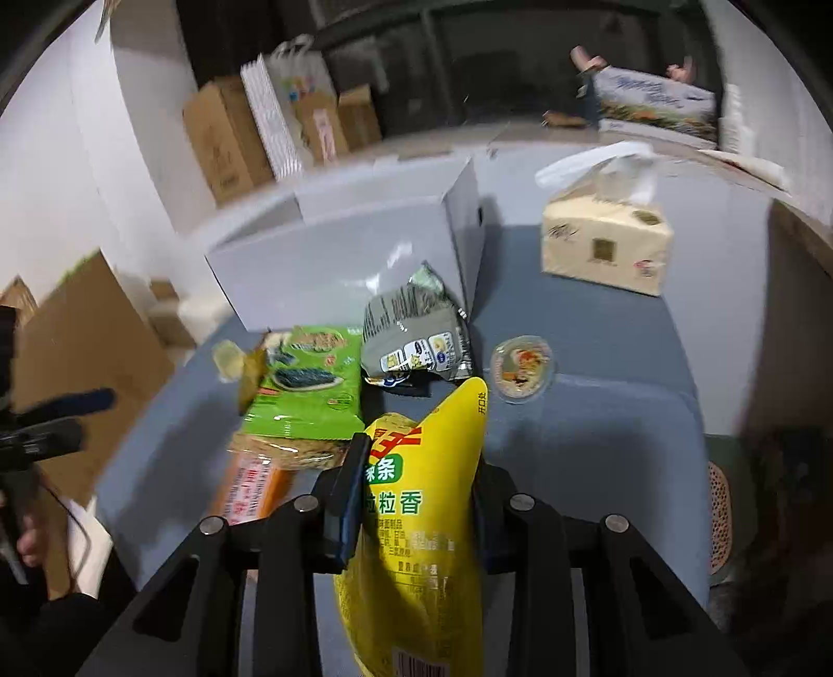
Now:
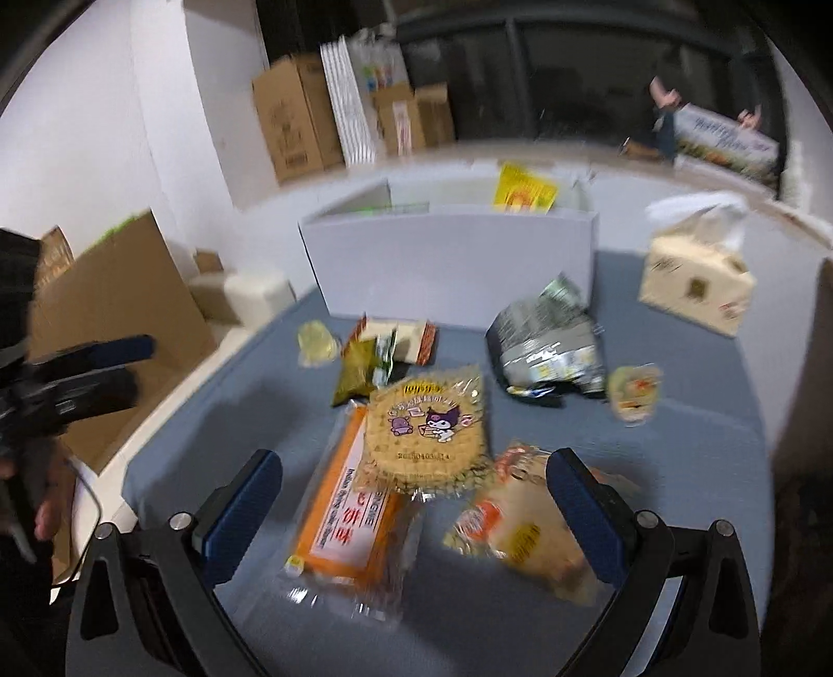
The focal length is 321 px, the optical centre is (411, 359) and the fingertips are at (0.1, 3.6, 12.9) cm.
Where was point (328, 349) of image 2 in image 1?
[240, 364]
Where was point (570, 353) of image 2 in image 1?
[417, 342]
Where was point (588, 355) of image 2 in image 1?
[439, 342]
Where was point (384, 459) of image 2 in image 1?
[265, 457]
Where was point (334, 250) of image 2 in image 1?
[237, 272]
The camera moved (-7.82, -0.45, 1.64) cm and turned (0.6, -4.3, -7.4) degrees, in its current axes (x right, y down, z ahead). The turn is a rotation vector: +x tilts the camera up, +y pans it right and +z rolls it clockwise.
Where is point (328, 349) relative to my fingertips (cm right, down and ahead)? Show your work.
Same point in image 1: (240, 364)
Lens distortion: too large to triangulate
Depth by eye ≈ 31.0 cm
Right of the camera ≈ -8.2 cm
Down from the camera ≈ -1.0 cm
From the fingertips = (right, down, depth) - fingertips = (-8.2, -1.0, 31.0) - (0.1, 3.6, 12.9) = (-8.3, -4.6, 18.1) cm
Between the fingers? no
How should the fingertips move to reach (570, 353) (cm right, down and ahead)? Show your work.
Same point in image 1: (417, 342)
Lens distortion: too large to triangulate
Depth by eye ≈ 19.7 cm
Right of the camera ≈ 10.7 cm
Down from the camera ≈ -0.4 cm
From the fingertips = (right, down, depth) - fingertips = (10.7, -0.4, 19.7) - (0.1, 3.6, 12.9) = (10.6, -4.0, 6.8) cm
Between the fingers? no
